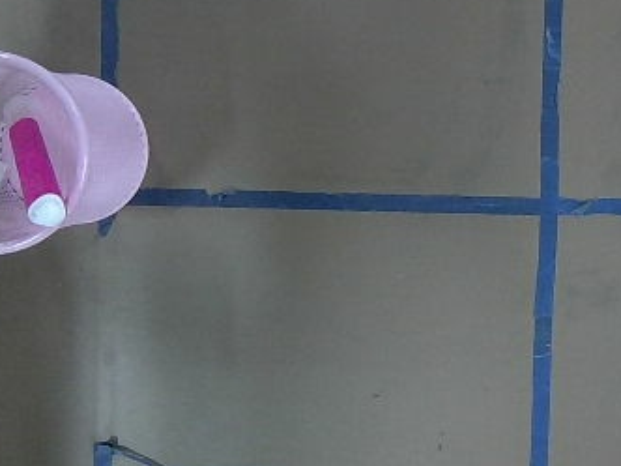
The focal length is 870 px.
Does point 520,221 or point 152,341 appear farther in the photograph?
point 152,341

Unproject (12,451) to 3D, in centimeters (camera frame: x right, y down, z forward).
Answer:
(-16.7, 12.3, 52.7)

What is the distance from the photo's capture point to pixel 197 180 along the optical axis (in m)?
0.496

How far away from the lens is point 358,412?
500 mm

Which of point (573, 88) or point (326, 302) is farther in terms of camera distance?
point (326, 302)

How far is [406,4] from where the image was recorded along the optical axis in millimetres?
471

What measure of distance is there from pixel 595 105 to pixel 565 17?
2.03 inches

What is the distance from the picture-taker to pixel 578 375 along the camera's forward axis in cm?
48.3

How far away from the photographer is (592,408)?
0.484 metres

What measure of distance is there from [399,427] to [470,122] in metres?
0.177

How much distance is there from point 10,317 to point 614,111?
35.7cm

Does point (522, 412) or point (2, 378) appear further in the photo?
point (2, 378)

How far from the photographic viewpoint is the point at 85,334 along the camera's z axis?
51.4cm

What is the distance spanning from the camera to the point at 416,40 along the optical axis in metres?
0.473

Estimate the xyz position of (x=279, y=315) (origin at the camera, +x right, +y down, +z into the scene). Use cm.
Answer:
(-1.7, 4.6, 49.9)

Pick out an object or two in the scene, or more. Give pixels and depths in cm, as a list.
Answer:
- cup (85, 135): 40.0 cm
- pink pen (34, 173): 40.0 cm

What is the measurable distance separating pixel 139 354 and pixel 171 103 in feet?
0.466

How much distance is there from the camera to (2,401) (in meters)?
0.524
